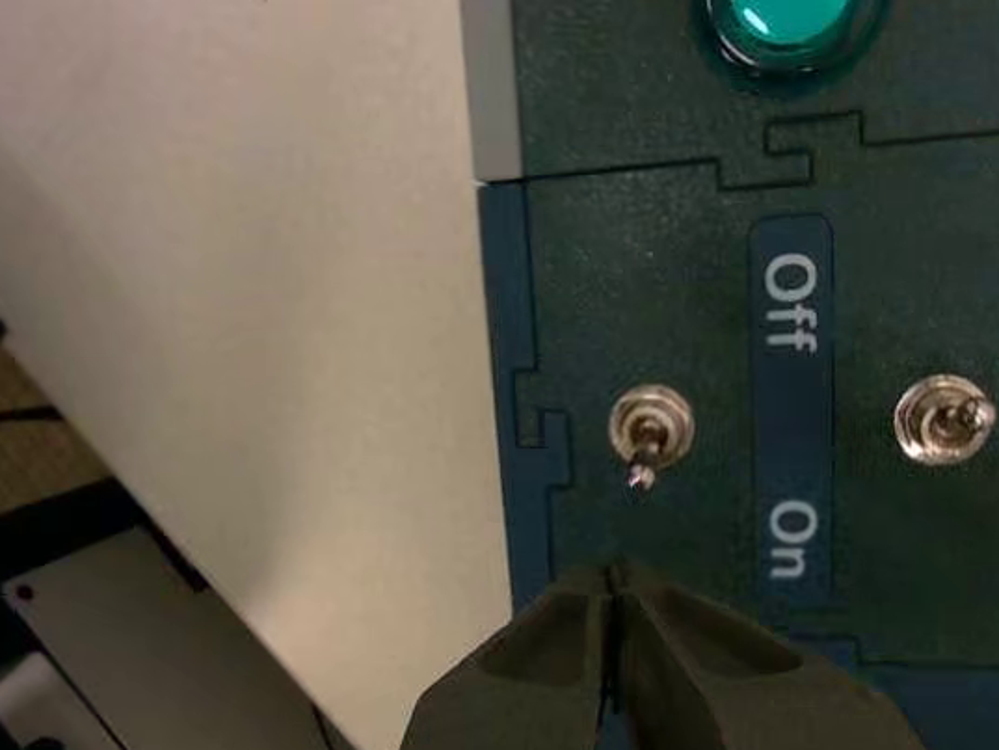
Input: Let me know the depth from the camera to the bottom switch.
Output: 16.3 cm.
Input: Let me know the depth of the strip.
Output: 15.8 cm.
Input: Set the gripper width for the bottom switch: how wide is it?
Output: 1.8 cm.
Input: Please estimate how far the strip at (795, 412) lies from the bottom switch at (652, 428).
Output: 2.9 cm.
